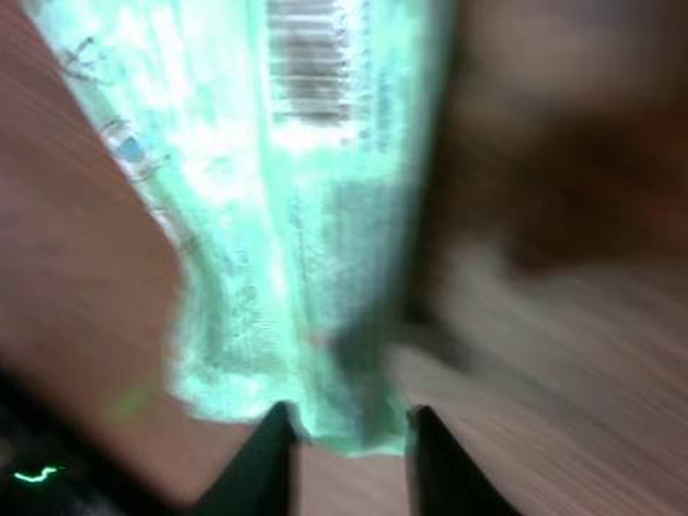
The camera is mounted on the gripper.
**Give me the depth of the spot at x=158, y=330.**
20.7 centimetres

**Quick one: depth of the spot at x=197, y=46?**
9.9 centimetres

**Camera distance of the spot at x=83, y=399?**
31.5 centimetres

